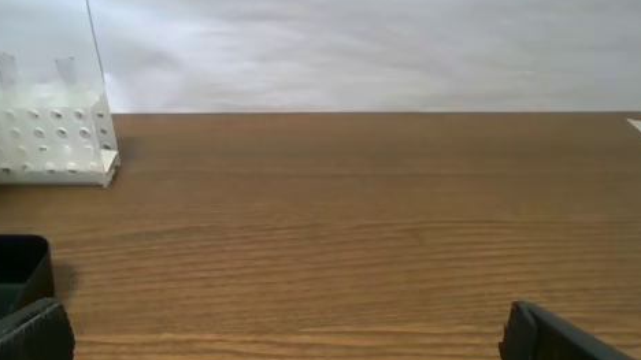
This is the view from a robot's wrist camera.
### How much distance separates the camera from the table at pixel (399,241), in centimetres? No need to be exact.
40 centimetres

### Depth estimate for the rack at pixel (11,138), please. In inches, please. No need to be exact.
16 inches

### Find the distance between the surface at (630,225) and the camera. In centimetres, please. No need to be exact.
45 centimetres

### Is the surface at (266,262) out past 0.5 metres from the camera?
no

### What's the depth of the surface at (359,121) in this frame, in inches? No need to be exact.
24 inches

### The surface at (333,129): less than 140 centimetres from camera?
yes

